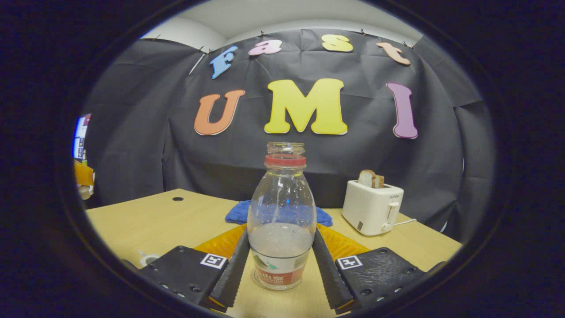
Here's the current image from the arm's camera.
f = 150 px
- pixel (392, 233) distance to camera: 291 millimeters
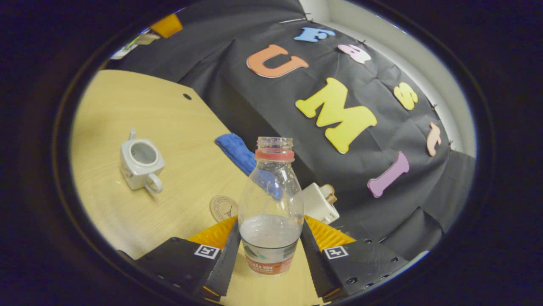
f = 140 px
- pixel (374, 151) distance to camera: 549 millimeters
